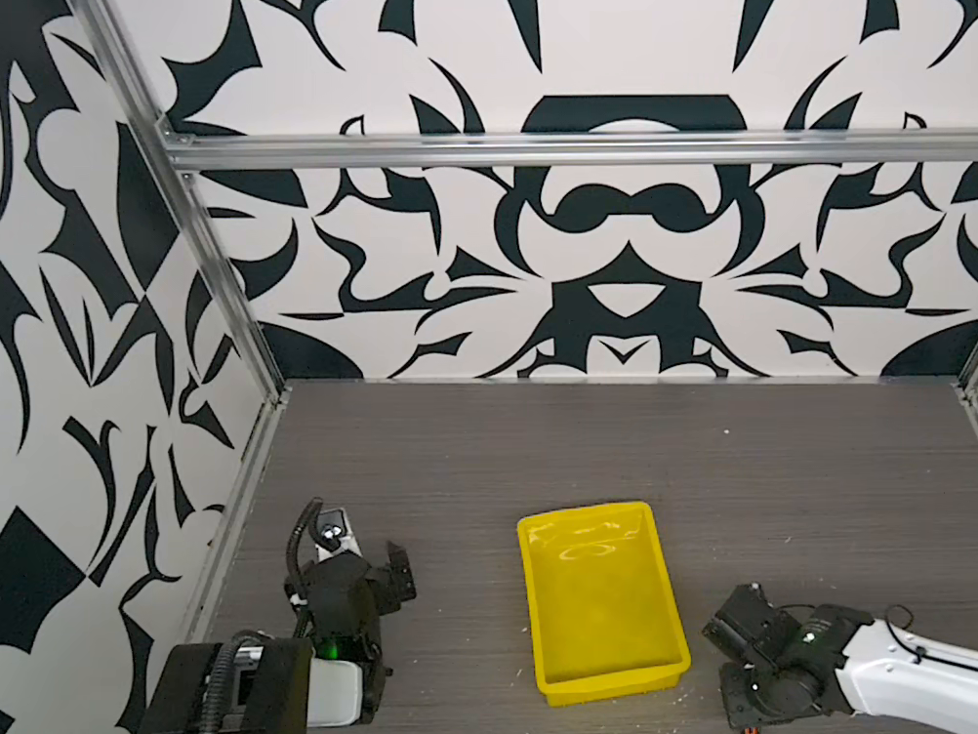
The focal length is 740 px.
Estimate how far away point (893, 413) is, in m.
1.251
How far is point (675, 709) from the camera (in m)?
0.890
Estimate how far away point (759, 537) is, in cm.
104.5
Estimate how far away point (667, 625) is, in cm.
89.2
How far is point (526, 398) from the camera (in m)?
1.266
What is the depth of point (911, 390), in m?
1.241
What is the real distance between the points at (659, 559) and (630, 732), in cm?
20.9
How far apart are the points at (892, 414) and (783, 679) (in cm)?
75.9
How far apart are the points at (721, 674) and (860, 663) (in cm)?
22.6
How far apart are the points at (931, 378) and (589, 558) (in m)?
0.701
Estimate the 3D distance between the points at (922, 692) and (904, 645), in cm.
4.1
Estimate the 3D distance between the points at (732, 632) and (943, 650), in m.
0.193
